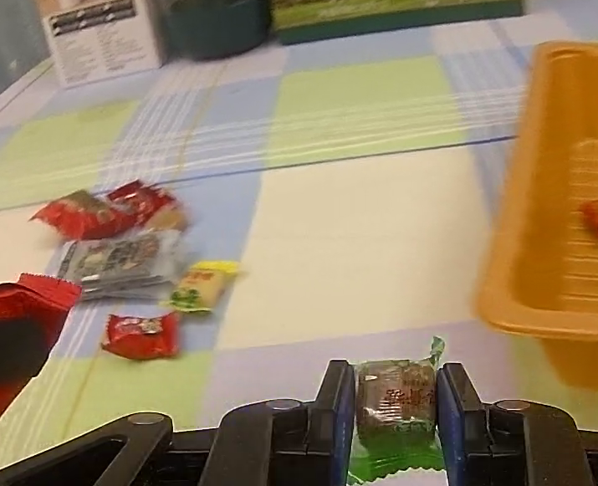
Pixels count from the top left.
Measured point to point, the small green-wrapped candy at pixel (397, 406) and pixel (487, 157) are 12 in apart.
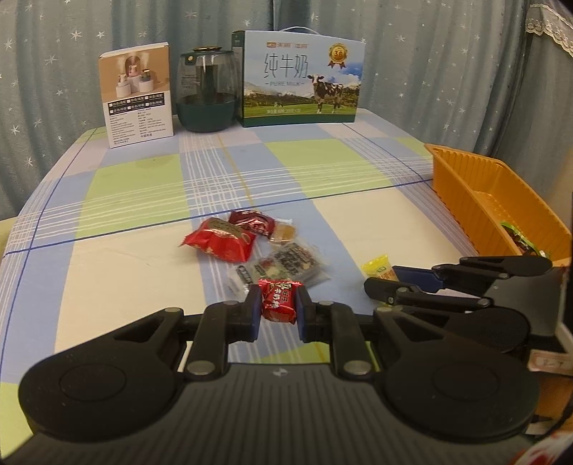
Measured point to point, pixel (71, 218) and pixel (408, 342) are 15 in apart.
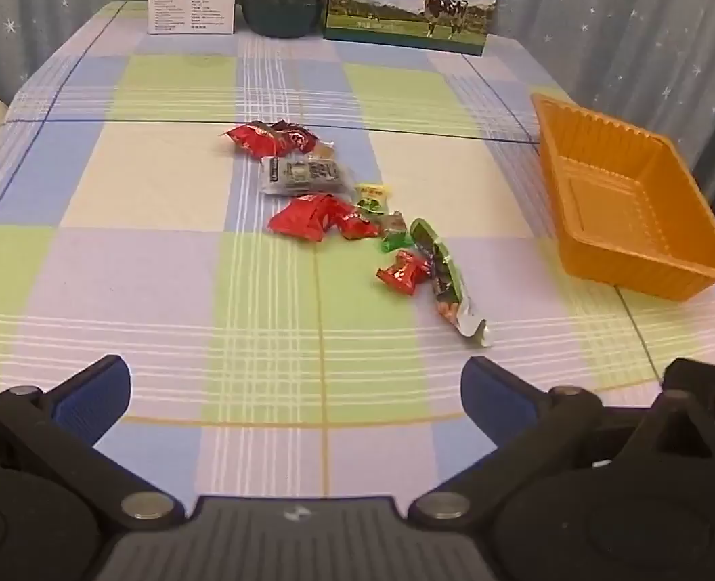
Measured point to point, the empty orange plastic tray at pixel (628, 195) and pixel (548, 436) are 23 in apart.
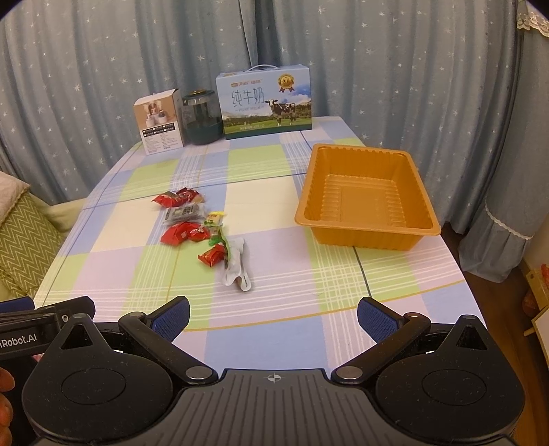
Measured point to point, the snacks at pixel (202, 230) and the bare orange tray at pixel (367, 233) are 11 in apart.
